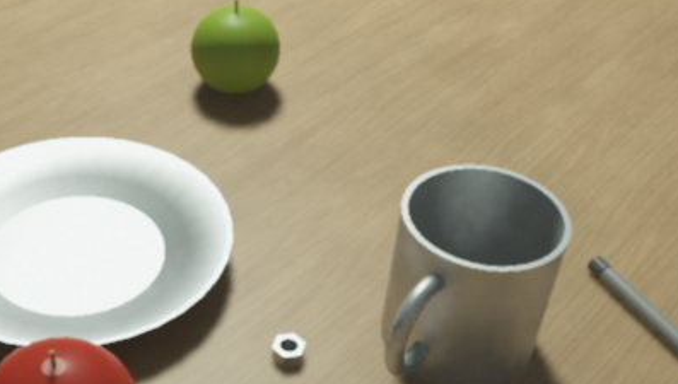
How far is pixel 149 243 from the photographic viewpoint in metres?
0.612

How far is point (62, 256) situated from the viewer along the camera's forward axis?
0.595 m

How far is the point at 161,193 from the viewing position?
640 mm

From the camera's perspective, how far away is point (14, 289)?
1.866 ft

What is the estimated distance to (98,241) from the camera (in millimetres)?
609

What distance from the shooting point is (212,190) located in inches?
24.81

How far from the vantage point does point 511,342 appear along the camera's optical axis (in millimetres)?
533

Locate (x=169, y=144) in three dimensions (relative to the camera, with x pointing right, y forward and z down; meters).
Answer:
(-0.119, 0.702, -0.034)

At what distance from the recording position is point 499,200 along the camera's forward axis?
0.569 meters

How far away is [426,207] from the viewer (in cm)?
56.5
